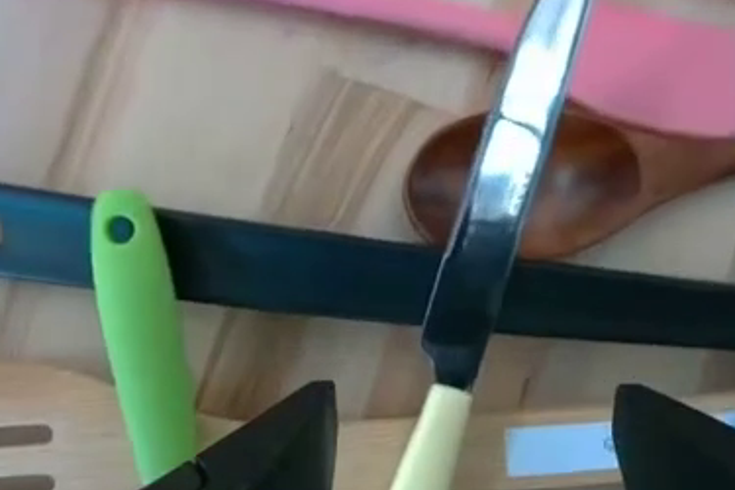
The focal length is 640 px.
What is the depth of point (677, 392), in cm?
17.5
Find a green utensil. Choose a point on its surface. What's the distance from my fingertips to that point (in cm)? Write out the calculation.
Where the fingertips would meet: at (480, 409), depth: about 11.0 cm
Green utensil: at (138, 312), depth: about 14.2 cm
Ahead = object depth - fingertip depth = 14.2 - 11.0 = 3.2 cm
Right of the fingertips: about -7.3 cm
Down from the fingertips: about -1.6 cm
Total distance = sqrt(ahead^2 + right^2 + down^2) = sqrt(3.2^2 + (-7.3)^2 + (-1.6)^2) = 8.1 cm
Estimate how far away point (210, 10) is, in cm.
17.1
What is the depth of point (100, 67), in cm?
17.0
